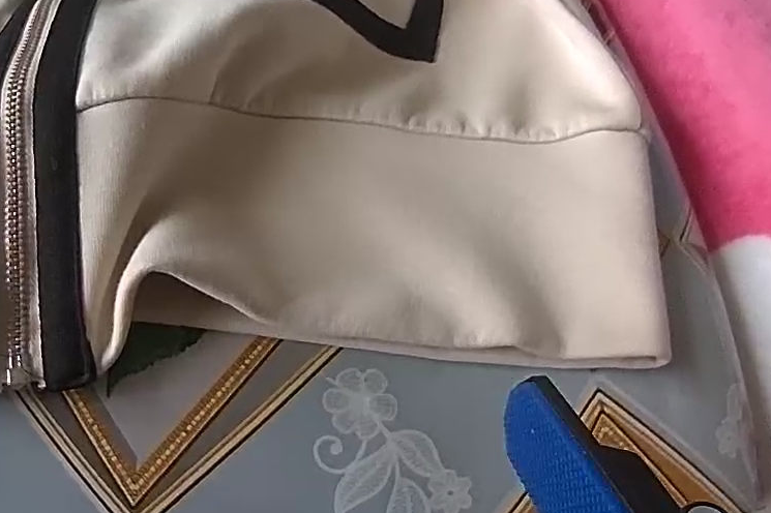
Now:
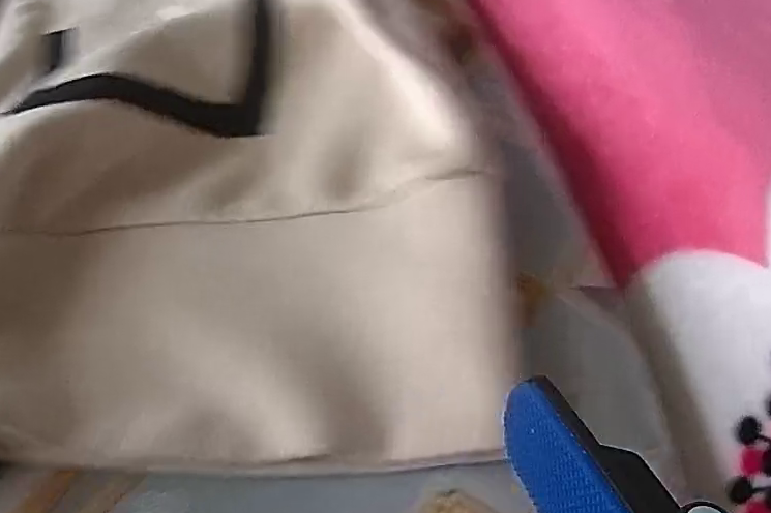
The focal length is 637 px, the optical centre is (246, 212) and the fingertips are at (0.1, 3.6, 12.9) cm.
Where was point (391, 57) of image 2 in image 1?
[554, 17]
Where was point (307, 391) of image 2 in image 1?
[499, 290]
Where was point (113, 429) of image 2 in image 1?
[324, 305]
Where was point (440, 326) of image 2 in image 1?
[609, 252]
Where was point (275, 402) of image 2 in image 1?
[472, 296]
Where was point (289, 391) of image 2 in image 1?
[483, 288]
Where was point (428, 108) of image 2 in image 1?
[593, 68]
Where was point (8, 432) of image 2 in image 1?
[217, 299]
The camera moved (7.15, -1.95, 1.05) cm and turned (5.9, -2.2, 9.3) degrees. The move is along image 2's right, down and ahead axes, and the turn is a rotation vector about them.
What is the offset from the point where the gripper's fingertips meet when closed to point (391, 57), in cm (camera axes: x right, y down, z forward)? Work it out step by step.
In image 1: (554, 17)
Lens distortion: too large to triangulate
Estimated depth ~ 21.2 cm
Right of the camera ~ 5.0 cm
Down from the camera ~ -5.4 cm
Offset = (right, down, depth) - fingertips = (5.0, -5.4, 21.2) - (0.1, 3.6, 12.9) = (4.9, -9.0, 8.3) cm
Would closing now pinch that exact spot? no
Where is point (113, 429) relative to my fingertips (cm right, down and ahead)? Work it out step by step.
In image 1: (324, 305)
Lens distortion: small
With the camera's turn undone = (324, 305) rotated by (-5.9, 2.2, -9.3) degrees = (370, 357)
Parallax in x = 370 - 113 = 257 px
Pixels from centre = 370 - 246 = 124 px
Depth = (focal length * move right - pixels from centre * move ahead) / parallax = (637 * 7.15 - 124 * 1.05) / 257 = (4554.55 - 130.2) / 257 = 4424.35 / 257 = 17.2 cm
Right of the camera ~ -3.8 cm
Down from the camera ~ 6.2 cm
Offset = (right, down, depth) - fingertips = (-3.8, 6.2, 17.2) - (0.1, 3.6, 12.9) = (-3.9, 2.6, 4.3) cm
Would closing now pinch that exact spot? no
